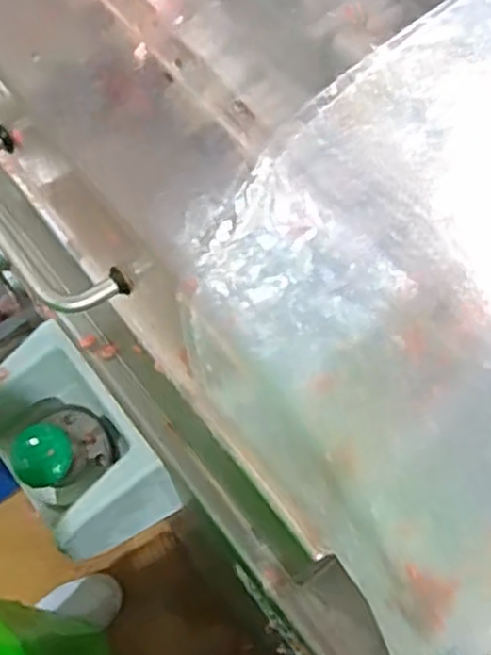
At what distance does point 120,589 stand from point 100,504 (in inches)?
32.66

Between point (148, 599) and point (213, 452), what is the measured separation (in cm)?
88.9

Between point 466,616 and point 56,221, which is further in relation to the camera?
point 56,221

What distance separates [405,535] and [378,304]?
88mm

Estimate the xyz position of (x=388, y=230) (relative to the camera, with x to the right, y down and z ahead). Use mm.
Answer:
(53, -35, 267)

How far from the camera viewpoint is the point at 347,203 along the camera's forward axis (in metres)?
0.272

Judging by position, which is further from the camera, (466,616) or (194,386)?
(194,386)

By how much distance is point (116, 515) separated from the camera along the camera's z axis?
1.875 ft

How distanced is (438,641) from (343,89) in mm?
218

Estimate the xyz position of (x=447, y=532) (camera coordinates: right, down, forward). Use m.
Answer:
(0.074, 0.075, 0.262)

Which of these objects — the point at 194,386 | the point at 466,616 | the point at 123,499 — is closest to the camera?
the point at 466,616

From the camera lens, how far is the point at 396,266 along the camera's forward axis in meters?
0.263

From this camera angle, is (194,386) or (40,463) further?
(40,463)

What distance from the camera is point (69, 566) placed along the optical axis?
1318 millimetres

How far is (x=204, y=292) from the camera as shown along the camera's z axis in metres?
0.310

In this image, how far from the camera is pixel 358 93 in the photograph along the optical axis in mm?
286

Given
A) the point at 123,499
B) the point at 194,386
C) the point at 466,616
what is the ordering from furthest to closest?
1. the point at 123,499
2. the point at 194,386
3. the point at 466,616

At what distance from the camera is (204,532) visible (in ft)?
4.355

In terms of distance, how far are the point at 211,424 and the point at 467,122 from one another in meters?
0.222

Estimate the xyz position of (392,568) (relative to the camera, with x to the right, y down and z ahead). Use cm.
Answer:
(5.9, 9.6, 28.7)

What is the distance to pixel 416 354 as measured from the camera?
0.862ft

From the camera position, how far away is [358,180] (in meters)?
0.275

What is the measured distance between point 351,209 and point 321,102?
0.152ft
